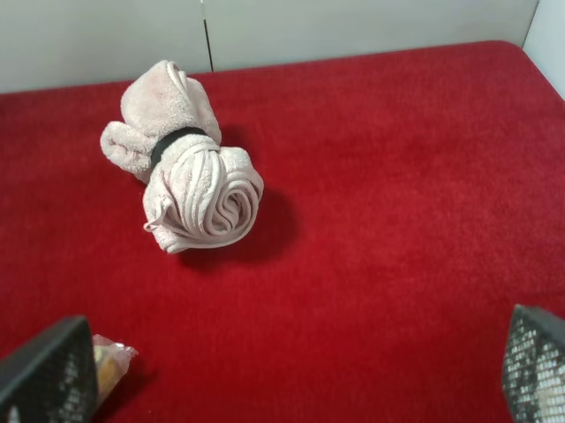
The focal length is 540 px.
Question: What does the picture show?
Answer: A rolled pale pink towel with a black band lies on a red surface, with a small, partly hidden wrapped item near two dark gripper fingers at the edges.

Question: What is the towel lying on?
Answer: The towel is lying on a red, fabric-like surface.

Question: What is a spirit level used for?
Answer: A spirit level is used to check whether a surface is perfectly horizontal or vertical.

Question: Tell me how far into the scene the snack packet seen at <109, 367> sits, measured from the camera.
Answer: 15.0 inches

